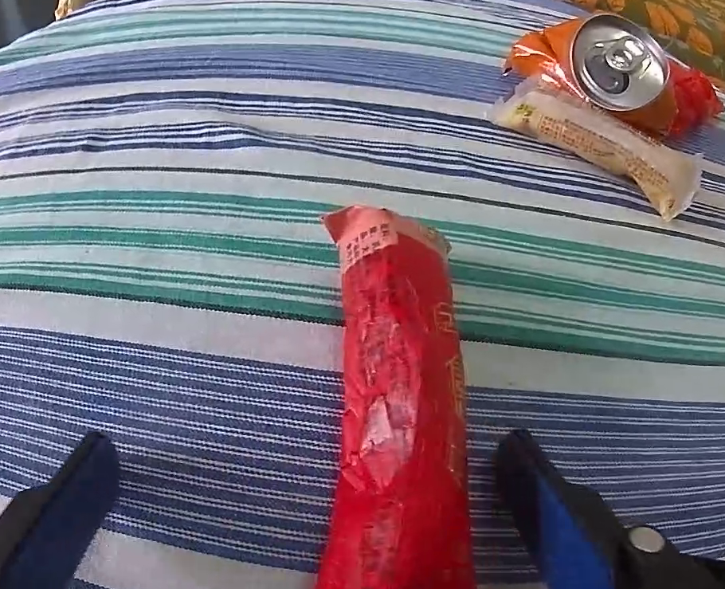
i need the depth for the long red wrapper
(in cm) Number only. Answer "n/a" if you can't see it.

8.4

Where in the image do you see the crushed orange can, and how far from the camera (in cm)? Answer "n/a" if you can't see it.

(625,68), 18.6 cm

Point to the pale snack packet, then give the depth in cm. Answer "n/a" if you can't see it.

(597,139), 18.5 cm

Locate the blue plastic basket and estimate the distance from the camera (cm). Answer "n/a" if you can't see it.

n/a

